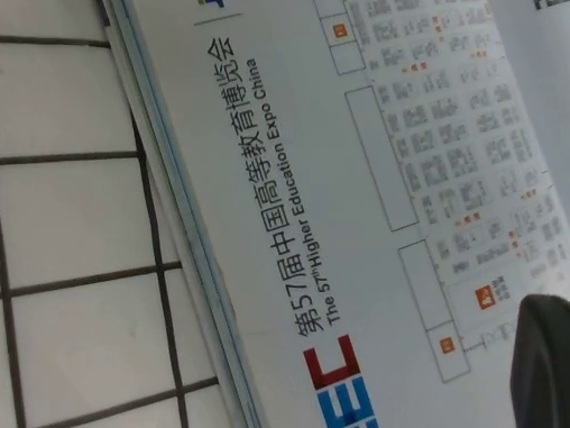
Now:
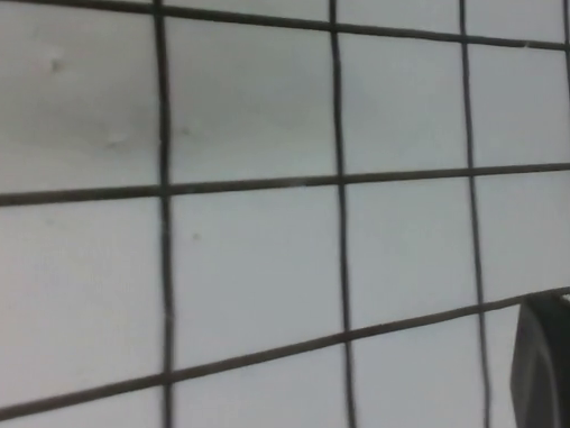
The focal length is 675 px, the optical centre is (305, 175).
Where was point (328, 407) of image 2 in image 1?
hidden
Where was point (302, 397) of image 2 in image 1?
hidden
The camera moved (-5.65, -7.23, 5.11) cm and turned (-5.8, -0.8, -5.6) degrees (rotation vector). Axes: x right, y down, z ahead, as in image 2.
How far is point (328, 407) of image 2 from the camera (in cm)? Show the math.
Same point in image 1: hidden, so can't triangulate
Estimated depth ≈ 24.5 cm
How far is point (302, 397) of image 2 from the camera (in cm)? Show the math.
Same point in image 1: hidden, so can't triangulate
Estimated depth ≈ 23.9 cm
